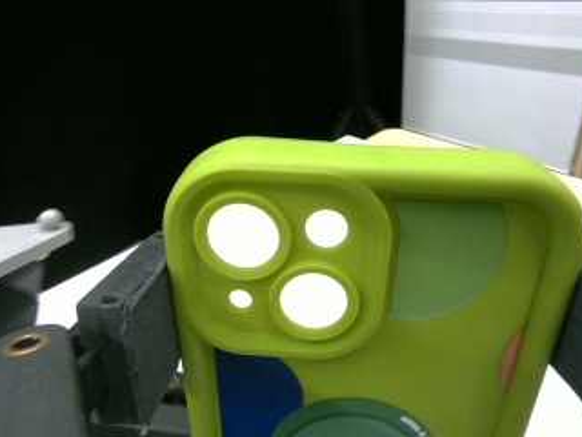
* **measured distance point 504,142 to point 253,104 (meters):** 0.96
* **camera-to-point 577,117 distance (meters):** 1.23
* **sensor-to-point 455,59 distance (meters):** 1.46
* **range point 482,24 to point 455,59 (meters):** 0.16
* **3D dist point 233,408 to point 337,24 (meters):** 1.56
